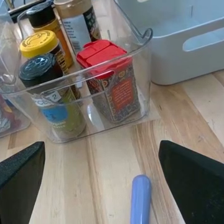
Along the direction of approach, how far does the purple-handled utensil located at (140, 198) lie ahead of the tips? 5.2 centimeters.
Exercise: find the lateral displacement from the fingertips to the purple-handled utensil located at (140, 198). Right by 4.3 centimeters.
